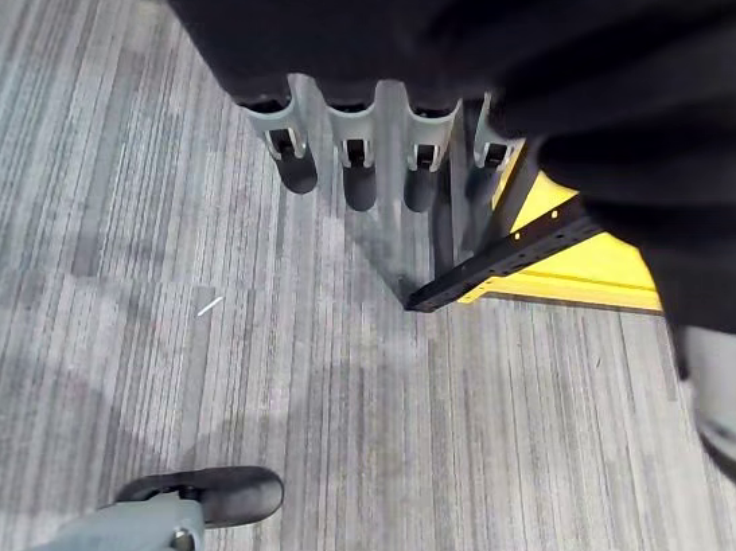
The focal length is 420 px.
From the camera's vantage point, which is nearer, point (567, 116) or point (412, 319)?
point (567, 116)

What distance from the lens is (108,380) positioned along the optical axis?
0.540 m

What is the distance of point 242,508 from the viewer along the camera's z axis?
51.5 centimetres

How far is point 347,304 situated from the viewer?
2.156 ft

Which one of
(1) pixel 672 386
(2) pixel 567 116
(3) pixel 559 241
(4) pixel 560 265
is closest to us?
(2) pixel 567 116

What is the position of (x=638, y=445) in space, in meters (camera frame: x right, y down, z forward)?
(0.511, 0.322, 0.752)

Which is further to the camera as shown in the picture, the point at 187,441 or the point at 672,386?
the point at 672,386

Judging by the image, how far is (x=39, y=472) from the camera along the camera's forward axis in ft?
1.636

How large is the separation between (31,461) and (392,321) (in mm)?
490

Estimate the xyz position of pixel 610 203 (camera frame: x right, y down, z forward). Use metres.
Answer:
(0.061, -0.018, 0.102)

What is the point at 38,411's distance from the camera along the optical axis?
512mm

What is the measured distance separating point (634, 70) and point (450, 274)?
1.773ft

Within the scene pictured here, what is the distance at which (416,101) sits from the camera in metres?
0.147

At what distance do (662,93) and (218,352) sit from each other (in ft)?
1.958

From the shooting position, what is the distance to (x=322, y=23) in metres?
0.075

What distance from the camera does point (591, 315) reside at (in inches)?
31.77

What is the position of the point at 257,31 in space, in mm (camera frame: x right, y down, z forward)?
(-20, -45, 79)

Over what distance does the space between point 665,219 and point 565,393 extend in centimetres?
74.7

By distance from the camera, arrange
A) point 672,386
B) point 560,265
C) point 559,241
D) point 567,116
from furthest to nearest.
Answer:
point 672,386 > point 560,265 > point 559,241 > point 567,116

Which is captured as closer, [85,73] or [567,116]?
[567,116]

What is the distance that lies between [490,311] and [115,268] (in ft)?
1.928

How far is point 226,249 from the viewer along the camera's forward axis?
625 millimetres
